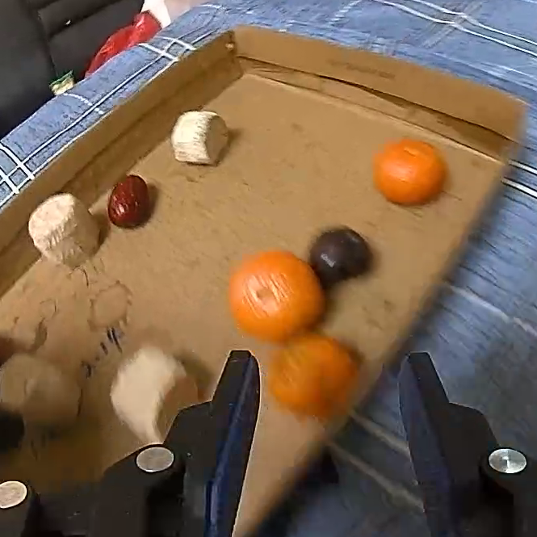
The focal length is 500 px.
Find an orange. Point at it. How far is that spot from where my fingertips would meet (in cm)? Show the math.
Where the fingertips would meet: pixel (329, 372), depth: about 12.9 cm
Orange: pixel (276, 296), depth: about 18.5 cm
Forward = object depth - fingertip depth = 18.5 - 12.9 = 5.6 cm
Right of the fingertips: about -1.9 cm
Down from the fingertips: about -1.4 cm
Distance = sqrt(forward^2 + right^2 + down^2) = sqrt(5.6^2 + (-1.9)^2 + (-1.4)^2) = 6.1 cm
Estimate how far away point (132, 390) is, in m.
0.165
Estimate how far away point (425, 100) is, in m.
0.257
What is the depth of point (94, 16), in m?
0.931
